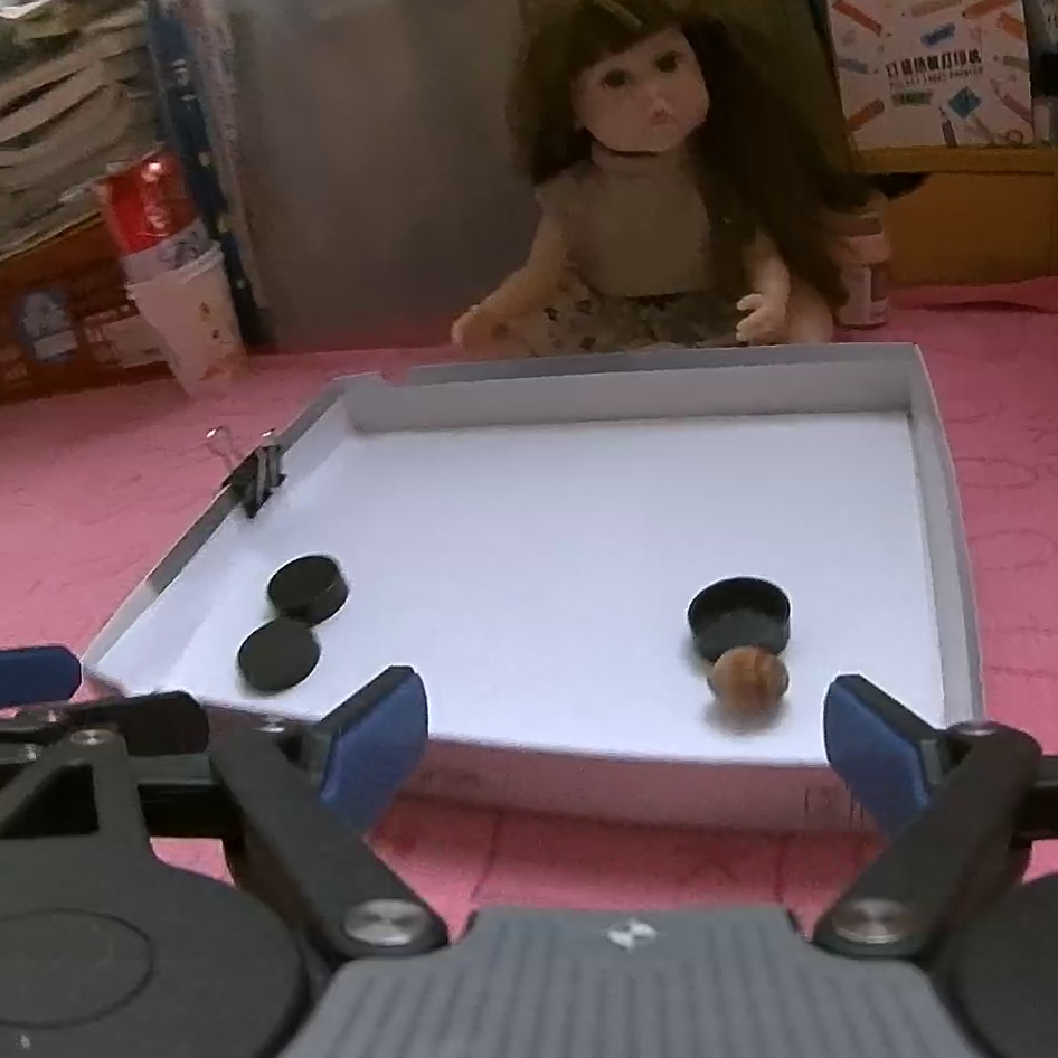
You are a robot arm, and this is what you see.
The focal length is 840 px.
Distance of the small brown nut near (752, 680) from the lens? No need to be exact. 24 cm
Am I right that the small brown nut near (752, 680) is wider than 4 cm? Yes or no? no
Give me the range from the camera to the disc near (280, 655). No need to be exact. 29 cm
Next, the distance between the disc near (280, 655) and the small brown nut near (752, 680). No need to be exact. 17 cm
